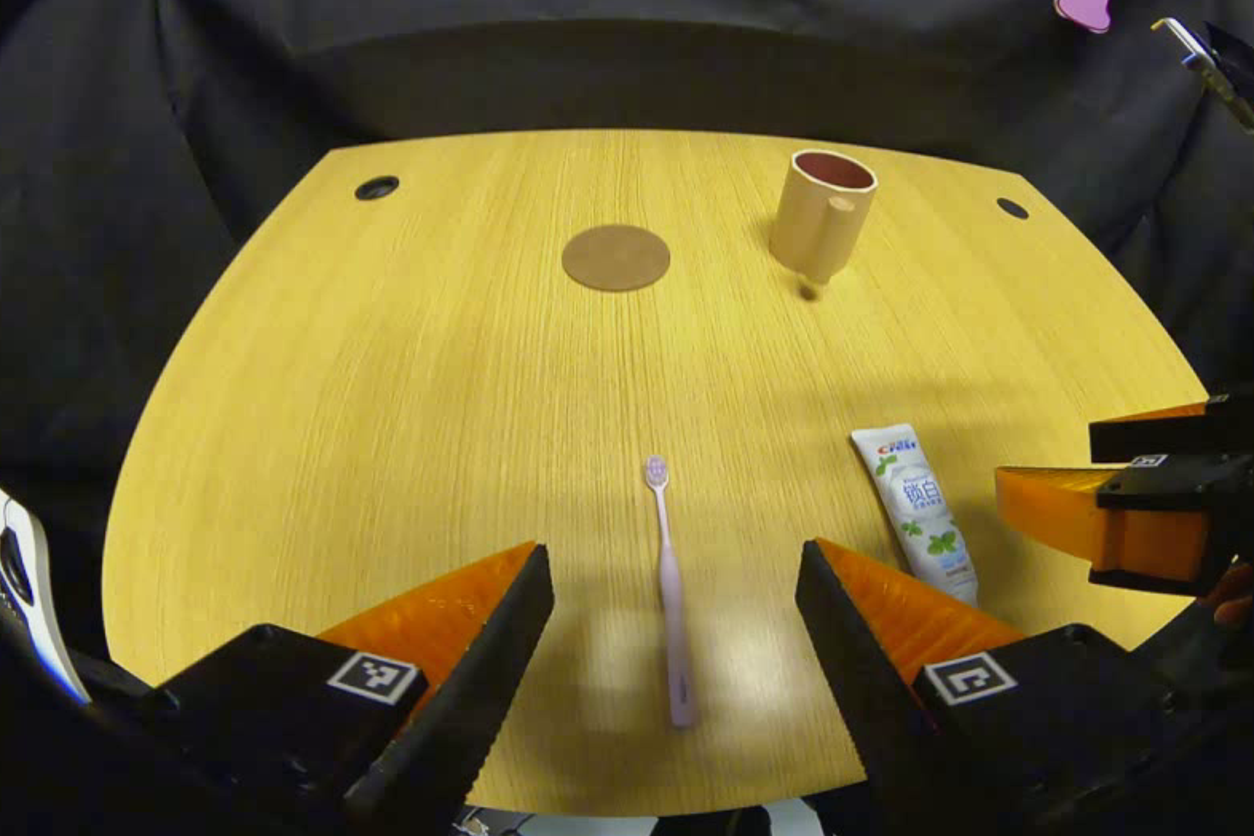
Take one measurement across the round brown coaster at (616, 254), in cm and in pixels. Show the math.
Real size ≈ 8.9 cm
Edge pixels: (562, 258), (669, 258)
Size in pixels = 669 - 562 = 107 px
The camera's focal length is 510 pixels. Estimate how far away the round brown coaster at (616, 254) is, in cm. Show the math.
Depth = focal length * real size / size in pixels = 510 * 8.9 / 107 = 42.4 cm
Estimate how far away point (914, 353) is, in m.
0.38
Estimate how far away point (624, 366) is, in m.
0.34
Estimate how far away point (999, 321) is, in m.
0.41
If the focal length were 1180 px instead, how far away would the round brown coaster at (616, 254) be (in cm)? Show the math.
Depth = focal length * real size / size in pixels = 1180 * 8.9 / 107 = 98.1 cm
